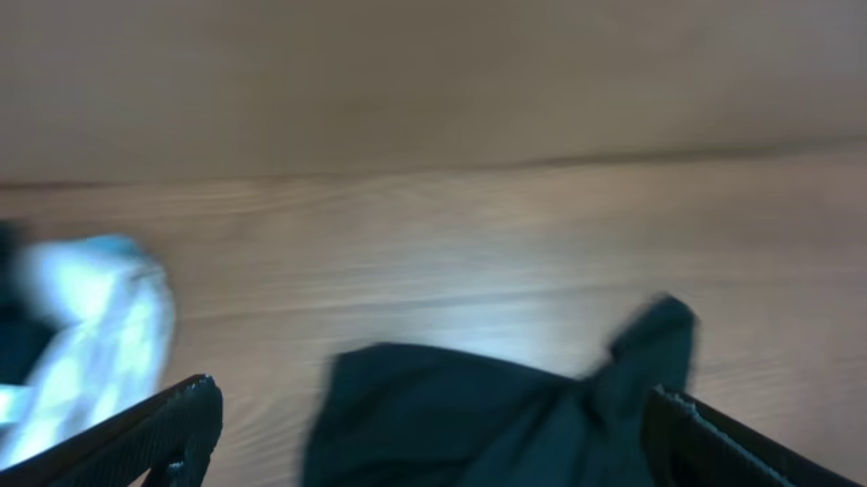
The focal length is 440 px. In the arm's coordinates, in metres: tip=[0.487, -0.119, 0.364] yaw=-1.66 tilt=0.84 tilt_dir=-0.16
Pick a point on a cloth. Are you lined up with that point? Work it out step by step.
Cloth: at (440, 418)
Going straight down, the gripper lands at: (402, 417)
Offset right in the picture: about 0.037 m
Offset up in the picture: about -0.001 m
Picture right, in the arm's axes = (cos(yaw), sin(yaw)) = (cos(-1.66), sin(-1.66)) = (-0.089, -0.996)
Picture up, in the arm's axes = (-sin(yaw), cos(yaw)) = (0.996, -0.089)
Move = offset right * picture right + offset up * picture up = 0.037 * (-0.089, -0.996) + (-0.001) * (0.996, -0.089) = (-0.004, -0.037) m
Goal = tip + move = (0.487, -0.119) + (-0.004, -0.037) = (0.483, -0.156) m
Length of the move = sqrt((-0.004)^2 + (-0.037)^2) = 0.037 m
Lined up (within 0.02 m)? 0.037 >= 0.02, so no
